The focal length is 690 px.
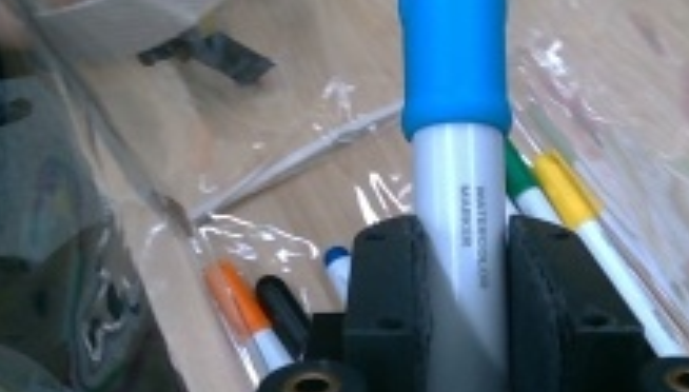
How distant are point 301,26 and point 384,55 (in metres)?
0.06

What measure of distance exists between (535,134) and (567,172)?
0.04 metres

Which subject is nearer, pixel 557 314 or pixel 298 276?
pixel 557 314

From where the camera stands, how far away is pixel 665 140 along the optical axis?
1.187ft

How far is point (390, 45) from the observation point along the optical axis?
1.370 ft

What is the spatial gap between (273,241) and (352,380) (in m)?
0.30

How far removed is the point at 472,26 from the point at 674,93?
31.0 centimetres

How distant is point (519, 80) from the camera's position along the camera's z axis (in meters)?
0.39

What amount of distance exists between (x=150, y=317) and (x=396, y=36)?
0.21 m

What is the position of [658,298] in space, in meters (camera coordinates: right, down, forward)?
(0.153, 0.050, 0.321)

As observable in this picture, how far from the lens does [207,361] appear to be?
1.107ft

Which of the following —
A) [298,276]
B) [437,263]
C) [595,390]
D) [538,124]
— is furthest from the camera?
[538,124]

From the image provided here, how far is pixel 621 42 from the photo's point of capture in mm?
396

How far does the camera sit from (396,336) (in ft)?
0.24

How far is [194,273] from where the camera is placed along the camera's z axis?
0.36 metres

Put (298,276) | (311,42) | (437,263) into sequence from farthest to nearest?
(311,42)
(298,276)
(437,263)

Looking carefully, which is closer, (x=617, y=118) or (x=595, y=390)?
(x=595, y=390)

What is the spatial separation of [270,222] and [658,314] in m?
0.20

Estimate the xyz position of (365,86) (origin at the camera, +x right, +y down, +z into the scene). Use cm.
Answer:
(1.3, -6.3, 40.5)

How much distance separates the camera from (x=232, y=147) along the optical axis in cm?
39.7

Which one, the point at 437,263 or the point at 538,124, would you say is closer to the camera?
the point at 437,263

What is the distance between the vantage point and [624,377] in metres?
0.07

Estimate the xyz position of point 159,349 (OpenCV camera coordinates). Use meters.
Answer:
(-0.091, 0.077, 0.349)
